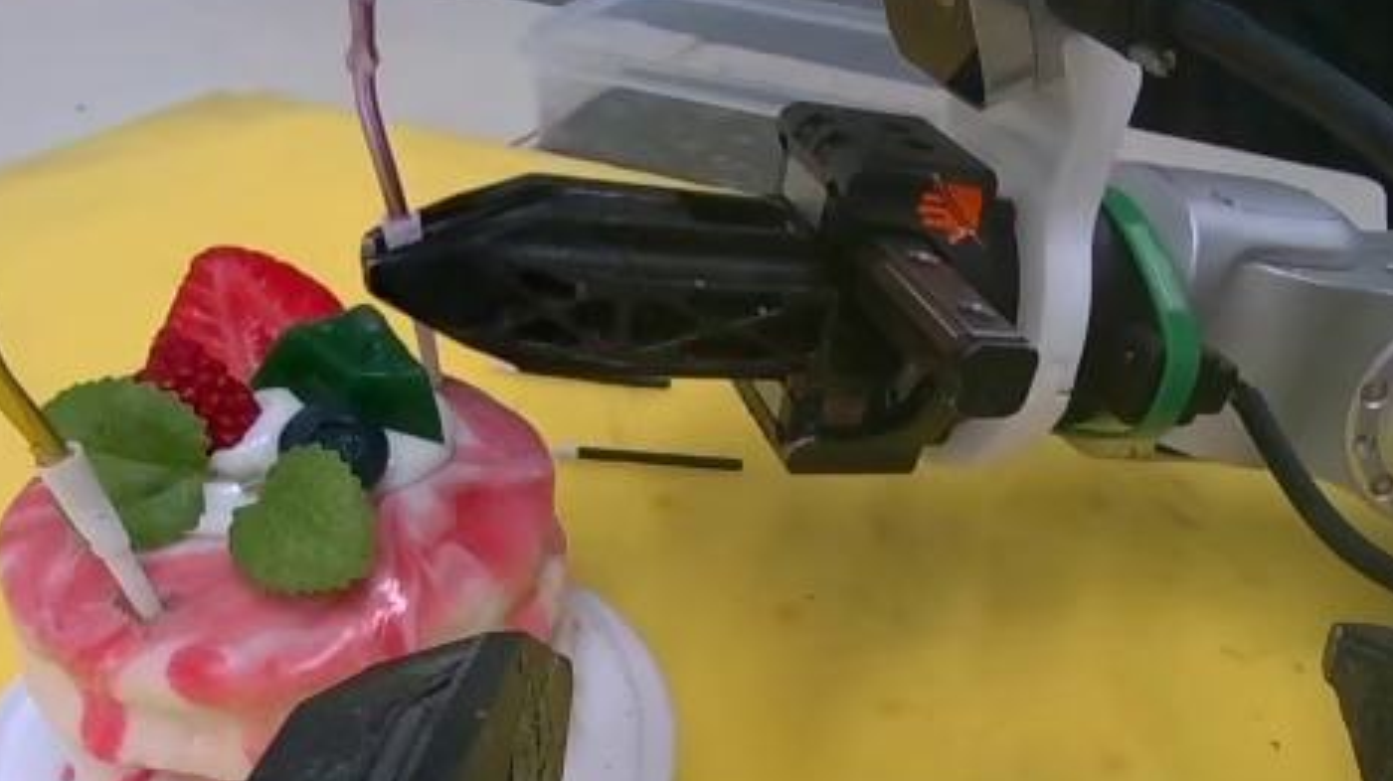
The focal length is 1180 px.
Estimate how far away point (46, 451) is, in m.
0.141
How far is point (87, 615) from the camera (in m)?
0.158
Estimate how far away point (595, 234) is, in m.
0.195
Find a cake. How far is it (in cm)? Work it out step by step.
Location: (338, 517)
Edges: (25, 659), (471, 388)
Apparent size = √((471 - 25)² + (659 - 388)²) = 522 px
Physical size ≈ 7.7 cm
Distance from the camera = focal length · physical size / apparent size = 1180 · 7.7 / 522 = 17.4 cm
